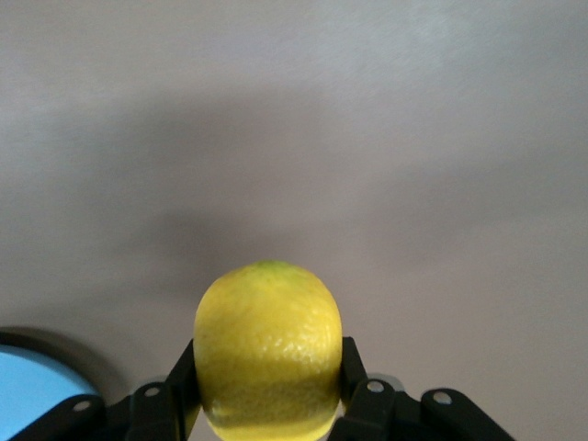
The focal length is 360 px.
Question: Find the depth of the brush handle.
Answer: Not found.

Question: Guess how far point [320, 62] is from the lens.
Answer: 24.7 centimeters.

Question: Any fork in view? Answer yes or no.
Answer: No.

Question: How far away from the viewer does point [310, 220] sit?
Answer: 29.1 centimeters.

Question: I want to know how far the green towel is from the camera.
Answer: Not in this picture.

